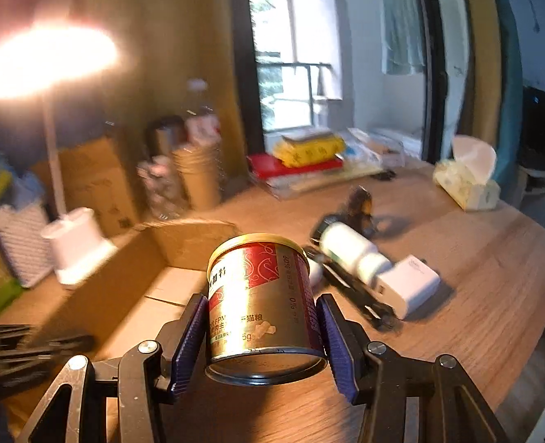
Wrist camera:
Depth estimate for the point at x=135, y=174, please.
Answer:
40 cm.
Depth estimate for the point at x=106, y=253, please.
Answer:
32 cm.
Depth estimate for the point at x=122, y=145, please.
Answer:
35 cm.
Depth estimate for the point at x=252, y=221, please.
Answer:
39 cm.
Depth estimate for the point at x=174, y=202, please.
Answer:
39 cm.
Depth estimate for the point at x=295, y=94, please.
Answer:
226 cm.
